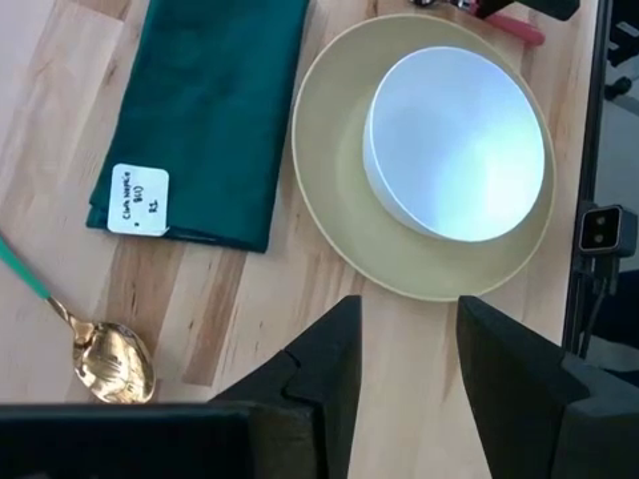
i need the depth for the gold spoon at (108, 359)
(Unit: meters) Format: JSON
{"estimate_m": 0.279}
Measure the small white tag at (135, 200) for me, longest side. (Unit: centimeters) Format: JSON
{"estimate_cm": 5.0}
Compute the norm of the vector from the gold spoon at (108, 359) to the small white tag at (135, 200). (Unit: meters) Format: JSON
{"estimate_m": 0.108}
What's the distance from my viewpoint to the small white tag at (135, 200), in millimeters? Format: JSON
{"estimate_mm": 297}
